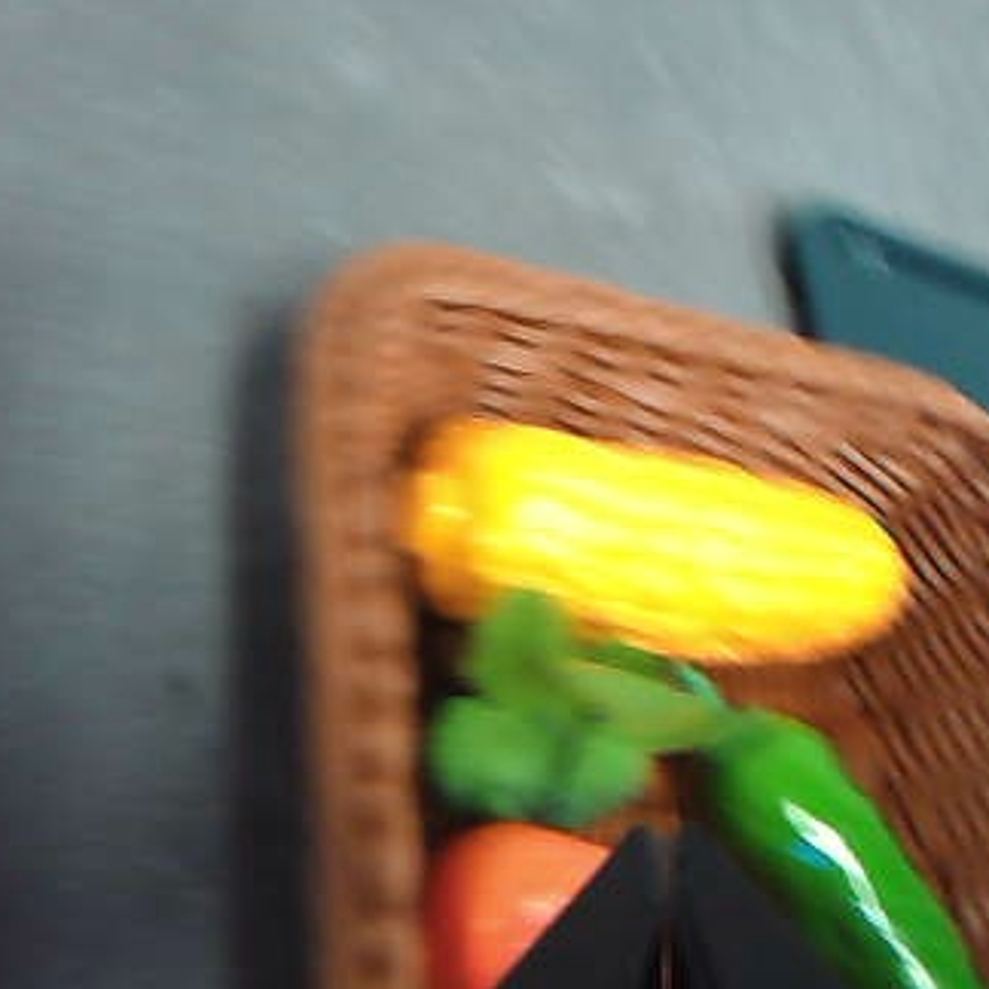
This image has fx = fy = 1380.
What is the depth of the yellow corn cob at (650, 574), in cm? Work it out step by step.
Actual size ≈ 4.2 cm
Endpoints: (638, 646), (673, 453)
Apparent size = sqrt((673 - 638)^2 + (646 - 453)^2) = 196 px
Distance from the camera = focal length * actual size / apparent size = 1380 * 4.2 / 196 = 29.6 cm
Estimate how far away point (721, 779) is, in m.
0.298
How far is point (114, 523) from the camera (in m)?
0.291
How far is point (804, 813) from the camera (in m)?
0.294
